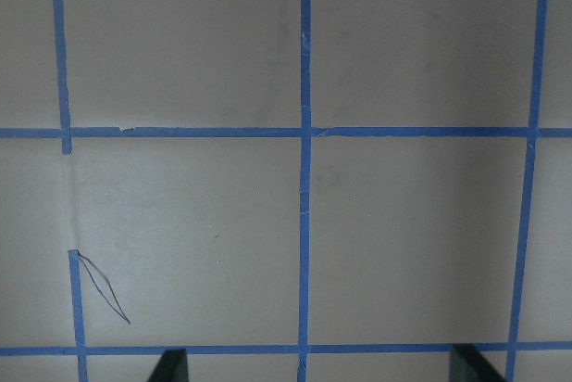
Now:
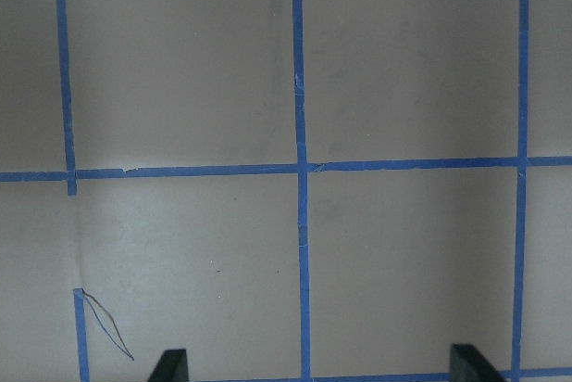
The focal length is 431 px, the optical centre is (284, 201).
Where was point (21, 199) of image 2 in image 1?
[14, 157]
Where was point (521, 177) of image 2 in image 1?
[530, 149]
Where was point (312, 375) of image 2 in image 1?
[309, 343]
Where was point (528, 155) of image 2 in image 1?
[539, 125]
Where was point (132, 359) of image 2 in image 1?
[128, 322]
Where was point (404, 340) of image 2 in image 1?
[402, 310]
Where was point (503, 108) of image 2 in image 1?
[517, 76]
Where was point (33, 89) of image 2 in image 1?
[26, 41]
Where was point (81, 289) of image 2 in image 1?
[77, 251]
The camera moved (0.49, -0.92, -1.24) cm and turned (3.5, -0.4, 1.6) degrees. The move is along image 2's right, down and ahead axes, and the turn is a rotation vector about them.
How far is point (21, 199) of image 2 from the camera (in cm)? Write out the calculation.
Same point in image 1: (14, 157)
Lens distortion: small
With the camera's turn undone = (14, 157) rotated by (-3.5, 0.4, -1.6) degrees = (18, 191)
Shift in y = 191 - 199 = -8 px, too small to triangulate
Depth ≈ 45.9 cm
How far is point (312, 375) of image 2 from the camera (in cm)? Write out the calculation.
Same point in image 1: (309, 343)
Lens distortion: small
With the camera's turn undone = (309, 343) rotated by (-3.5, 0.4, -1.6) degrees = (317, 372)
Shift in x = 317 - 312 = 5 px, too small to triangulate
Depth ≈ 48.5 cm
